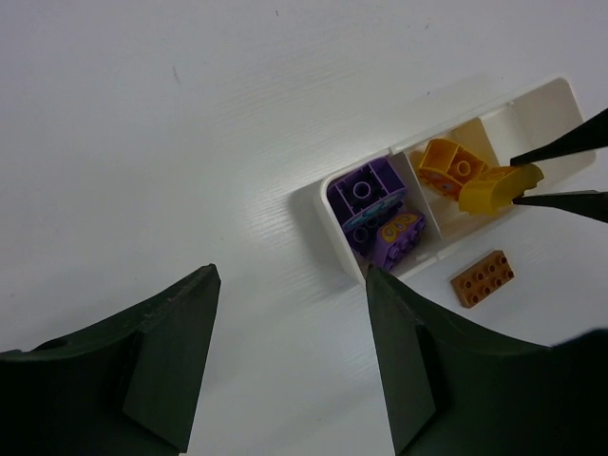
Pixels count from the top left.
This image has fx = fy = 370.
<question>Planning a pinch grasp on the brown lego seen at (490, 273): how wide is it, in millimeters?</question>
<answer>32 mm</answer>
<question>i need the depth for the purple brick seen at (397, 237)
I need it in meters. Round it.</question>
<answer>0.30 m</answer>
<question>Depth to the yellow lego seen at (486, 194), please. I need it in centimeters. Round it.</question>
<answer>28 cm</answer>
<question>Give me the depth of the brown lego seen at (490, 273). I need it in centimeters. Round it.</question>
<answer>37 cm</answer>
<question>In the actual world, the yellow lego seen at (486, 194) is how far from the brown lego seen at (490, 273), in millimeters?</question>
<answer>126 mm</answer>
